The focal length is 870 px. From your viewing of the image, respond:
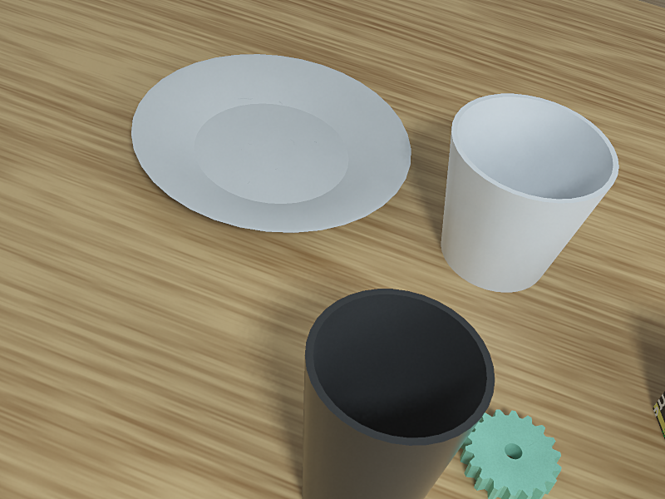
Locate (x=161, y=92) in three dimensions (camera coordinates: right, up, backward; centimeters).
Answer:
(-10.8, 9.9, -54.8)

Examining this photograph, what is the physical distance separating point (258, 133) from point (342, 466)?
28.5cm

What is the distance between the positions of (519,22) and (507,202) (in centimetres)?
32.7

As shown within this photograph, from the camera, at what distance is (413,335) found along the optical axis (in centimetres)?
35.1

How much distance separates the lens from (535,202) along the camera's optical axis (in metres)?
0.42

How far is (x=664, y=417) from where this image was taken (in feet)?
1.43

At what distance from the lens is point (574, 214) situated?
0.44 metres

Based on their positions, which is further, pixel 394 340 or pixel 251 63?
pixel 251 63

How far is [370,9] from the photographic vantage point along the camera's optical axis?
2.254ft

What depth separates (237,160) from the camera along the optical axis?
532 millimetres

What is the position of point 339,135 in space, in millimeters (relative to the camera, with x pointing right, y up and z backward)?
(5, 74, -563)

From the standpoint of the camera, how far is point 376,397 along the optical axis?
0.38 meters

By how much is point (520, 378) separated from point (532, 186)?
0.403ft

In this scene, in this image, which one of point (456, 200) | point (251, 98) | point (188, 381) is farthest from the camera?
point (251, 98)

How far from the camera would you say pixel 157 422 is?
1.317 feet

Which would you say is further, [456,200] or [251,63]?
[251,63]

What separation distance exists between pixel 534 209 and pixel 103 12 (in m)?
0.37

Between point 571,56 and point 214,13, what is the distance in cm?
27.9

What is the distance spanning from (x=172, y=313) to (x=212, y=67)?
0.657ft

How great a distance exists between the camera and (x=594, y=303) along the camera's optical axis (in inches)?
19.47

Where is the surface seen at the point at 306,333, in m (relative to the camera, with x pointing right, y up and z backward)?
(-0.014, -0.044, -0.450)

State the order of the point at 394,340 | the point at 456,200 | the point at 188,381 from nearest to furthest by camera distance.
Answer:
the point at 394,340 < the point at 188,381 < the point at 456,200

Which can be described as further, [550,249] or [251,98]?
[251,98]
